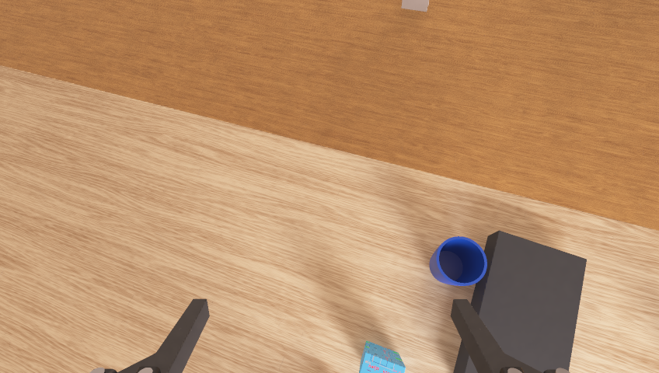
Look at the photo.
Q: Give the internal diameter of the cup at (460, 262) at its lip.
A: 6.1 cm.
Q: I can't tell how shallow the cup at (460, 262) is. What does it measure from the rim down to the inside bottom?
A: 8.8 cm.
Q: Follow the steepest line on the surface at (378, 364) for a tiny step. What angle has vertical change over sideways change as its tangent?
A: 0 degrees.
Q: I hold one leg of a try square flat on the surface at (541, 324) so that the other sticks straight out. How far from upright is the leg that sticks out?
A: 0 degrees.
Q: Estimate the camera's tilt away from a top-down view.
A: 20 degrees.
